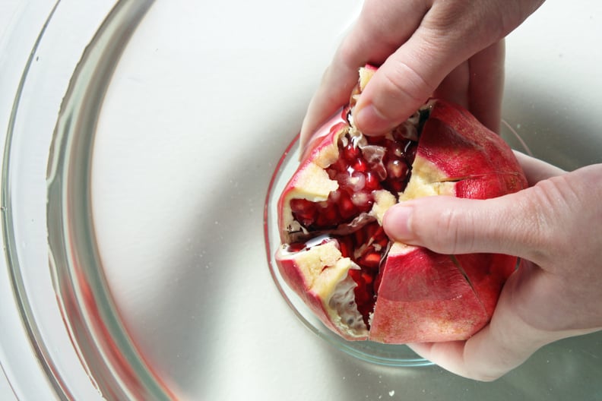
Q1. Which has the larger depth value, pixel (58, 151) or the split pomegranate half near (359, 241)?
A1. Looks like pixel (58, 151).

Q2. At what distance from the camera does pixel (529, 86) appear?
A2. Somewhere near 40.3 centimeters.

Q3. How far apart, point to point, are the split pomegranate half near (359, 241) and pixel (279, 77)?
A3. Around 13.1 centimeters, point to point.

